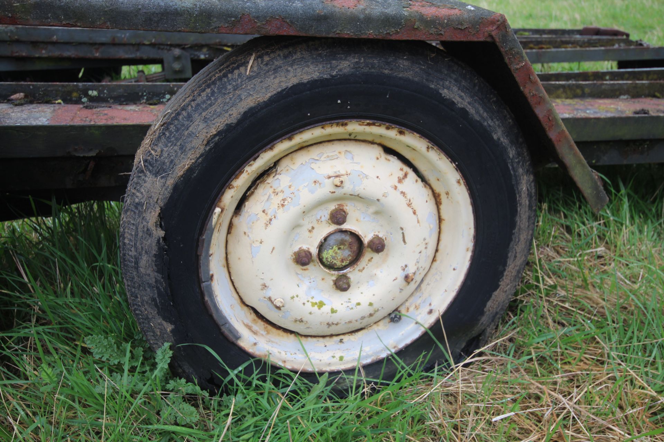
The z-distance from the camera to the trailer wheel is 1054 mm.
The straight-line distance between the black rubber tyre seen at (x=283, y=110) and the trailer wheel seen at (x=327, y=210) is 172 mm.
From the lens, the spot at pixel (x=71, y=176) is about 1108 mm away.
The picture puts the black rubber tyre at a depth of 950 mm.
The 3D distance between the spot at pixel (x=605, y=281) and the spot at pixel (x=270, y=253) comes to 685 mm.
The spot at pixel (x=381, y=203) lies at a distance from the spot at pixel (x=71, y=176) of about 460 mm.
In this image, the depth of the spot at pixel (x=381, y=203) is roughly 1059 mm.
